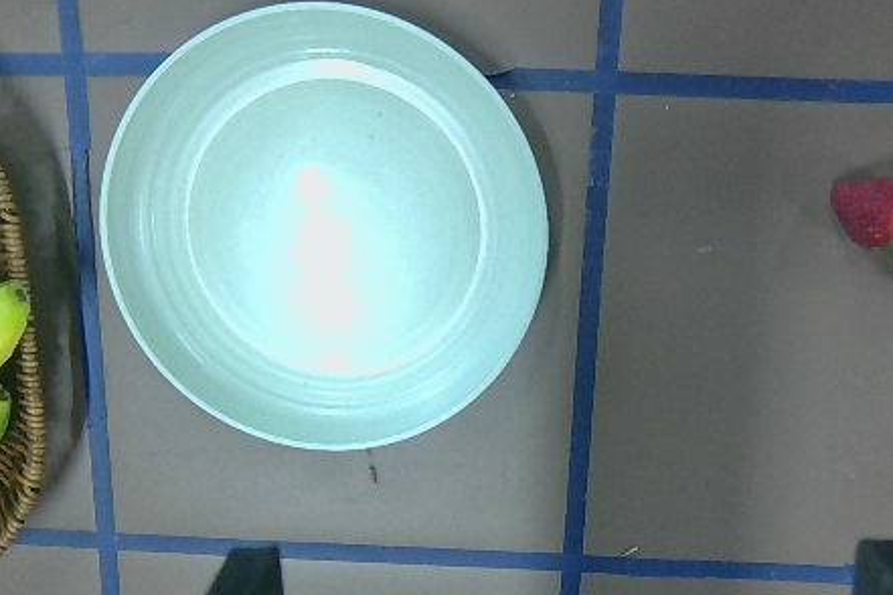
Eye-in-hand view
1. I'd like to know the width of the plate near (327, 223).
7.7 inches
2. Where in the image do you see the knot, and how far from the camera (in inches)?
There isn't a knot in this view.
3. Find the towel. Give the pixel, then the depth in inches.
I can't find the towel in this picture.
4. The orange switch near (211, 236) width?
I can't tell, because I don't see any orange switch.
